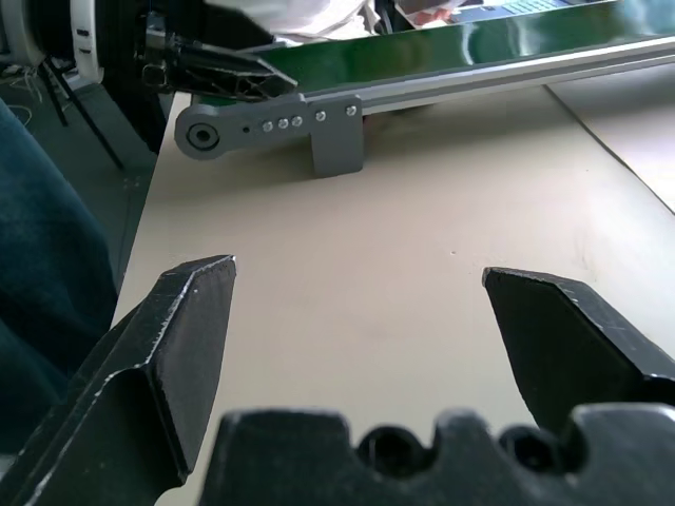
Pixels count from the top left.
Check whether the distance from the camera to the surface at [492, 140] is below 70 centimetres. Reply YES or NO. -> YES
Please report the distance between the lens and the surface at [608, 191]. Give it in cm. -> 31.0 centimetres
Which one is closer to the lens, the surface at [598, 166] or the surface at [302, 105], in this image? -> The surface at [302, 105]
Depth reading at the surface at [573, 188] (cm)? -> 31.6 centimetres
Camera distance of the surface at [277, 88] (cm)? -> 28.5 centimetres
Estimate the true distance between the surface at [598, 166] and the surface at [492, 140]. Give it in cm. -> 8.5 centimetres
